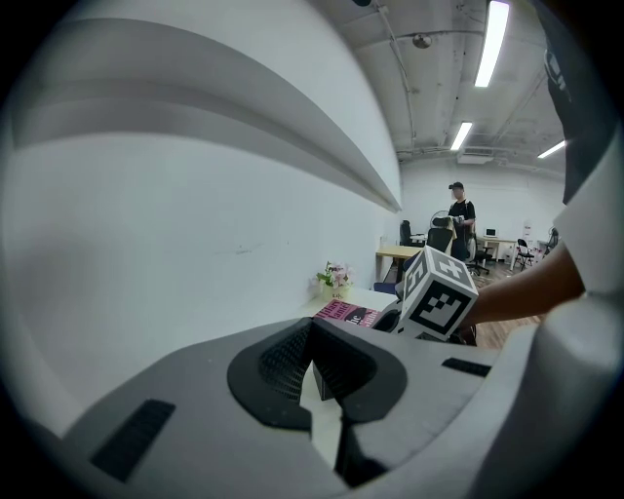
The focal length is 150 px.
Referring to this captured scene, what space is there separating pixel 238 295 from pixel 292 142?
58.0 centimetres

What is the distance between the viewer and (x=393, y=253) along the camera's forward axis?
65.54 inches

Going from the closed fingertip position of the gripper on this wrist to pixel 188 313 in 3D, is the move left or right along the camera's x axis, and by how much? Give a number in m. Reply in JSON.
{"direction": "left", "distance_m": 0.295}

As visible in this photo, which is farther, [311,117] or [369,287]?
[369,287]

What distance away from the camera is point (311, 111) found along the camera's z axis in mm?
377

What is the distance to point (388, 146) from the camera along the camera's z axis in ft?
5.680

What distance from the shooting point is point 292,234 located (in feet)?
1.805

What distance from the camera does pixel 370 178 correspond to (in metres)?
1.141

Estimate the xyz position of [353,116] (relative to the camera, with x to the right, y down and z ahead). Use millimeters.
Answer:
(218, -678, 597)

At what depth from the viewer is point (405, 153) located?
3.057m

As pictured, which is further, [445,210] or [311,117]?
[445,210]

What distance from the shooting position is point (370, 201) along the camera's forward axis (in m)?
1.407

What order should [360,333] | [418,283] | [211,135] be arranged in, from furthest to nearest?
[211,135] → [418,283] → [360,333]

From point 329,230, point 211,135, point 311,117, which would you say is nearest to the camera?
point 211,135

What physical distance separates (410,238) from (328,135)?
3.938 metres

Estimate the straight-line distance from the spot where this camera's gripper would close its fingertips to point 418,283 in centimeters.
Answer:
11.7

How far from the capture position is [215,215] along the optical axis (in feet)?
1.061

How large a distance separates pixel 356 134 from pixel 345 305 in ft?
2.661

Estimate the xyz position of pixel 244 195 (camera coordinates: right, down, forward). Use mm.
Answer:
(-188, -147, 381)

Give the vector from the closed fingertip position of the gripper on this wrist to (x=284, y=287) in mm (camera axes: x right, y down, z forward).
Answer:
(-107, 97, 420)

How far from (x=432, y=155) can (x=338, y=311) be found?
4.992 m

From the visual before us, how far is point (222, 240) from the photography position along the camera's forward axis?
34.2 cm

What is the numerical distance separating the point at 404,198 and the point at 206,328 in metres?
4.806

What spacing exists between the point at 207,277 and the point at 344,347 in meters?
0.361

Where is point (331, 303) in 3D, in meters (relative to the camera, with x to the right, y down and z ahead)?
(0.083, 0.235, 0.589)

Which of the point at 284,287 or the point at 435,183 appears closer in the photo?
the point at 284,287

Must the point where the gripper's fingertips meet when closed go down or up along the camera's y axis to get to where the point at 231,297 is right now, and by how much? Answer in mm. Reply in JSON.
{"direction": "down", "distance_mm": 85}
